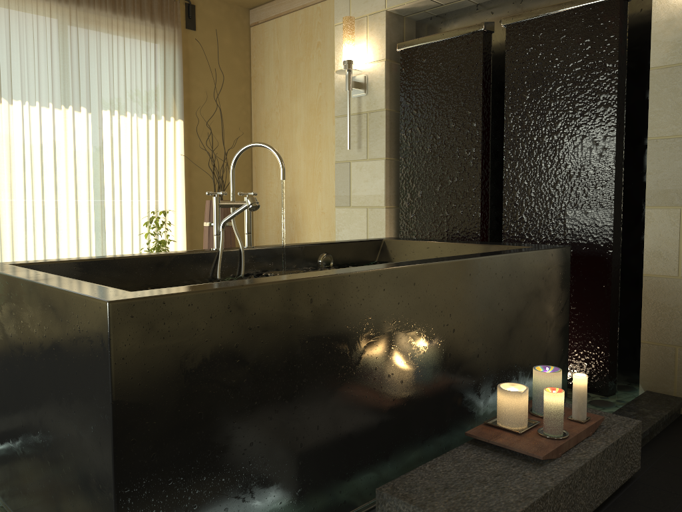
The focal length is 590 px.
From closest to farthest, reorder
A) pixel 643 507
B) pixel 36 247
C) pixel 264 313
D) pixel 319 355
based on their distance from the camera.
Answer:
pixel 264 313
pixel 319 355
pixel 643 507
pixel 36 247

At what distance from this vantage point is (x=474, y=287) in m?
2.13

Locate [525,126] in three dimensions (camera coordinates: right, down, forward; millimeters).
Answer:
(967, -633, 3101)

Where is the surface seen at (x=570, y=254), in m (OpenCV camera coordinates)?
(1.04, 0.03, 2.68)

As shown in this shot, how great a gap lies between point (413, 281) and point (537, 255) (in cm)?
83

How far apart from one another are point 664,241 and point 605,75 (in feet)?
2.72

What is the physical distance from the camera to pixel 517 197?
10.3 feet

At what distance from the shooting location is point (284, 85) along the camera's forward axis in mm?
4927

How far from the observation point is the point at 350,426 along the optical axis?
1696mm

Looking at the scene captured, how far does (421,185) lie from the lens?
11.8 ft

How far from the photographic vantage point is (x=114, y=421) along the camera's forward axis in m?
1.20

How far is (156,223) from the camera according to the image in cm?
398

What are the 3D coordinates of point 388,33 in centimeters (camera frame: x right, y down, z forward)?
(30, -135, 373)

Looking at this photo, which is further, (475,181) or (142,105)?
(142,105)

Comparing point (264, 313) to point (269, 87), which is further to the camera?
point (269, 87)

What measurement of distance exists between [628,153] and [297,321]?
227 centimetres

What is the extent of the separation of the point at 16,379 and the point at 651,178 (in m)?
2.61

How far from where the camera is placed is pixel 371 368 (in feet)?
5.74

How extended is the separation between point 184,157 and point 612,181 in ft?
10.7

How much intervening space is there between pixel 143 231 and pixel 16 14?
1.67 metres

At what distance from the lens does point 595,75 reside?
283 cm

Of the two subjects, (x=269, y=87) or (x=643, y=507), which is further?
(x=269, y=87)

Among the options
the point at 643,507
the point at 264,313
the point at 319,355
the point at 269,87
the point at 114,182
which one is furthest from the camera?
the point at 269,87
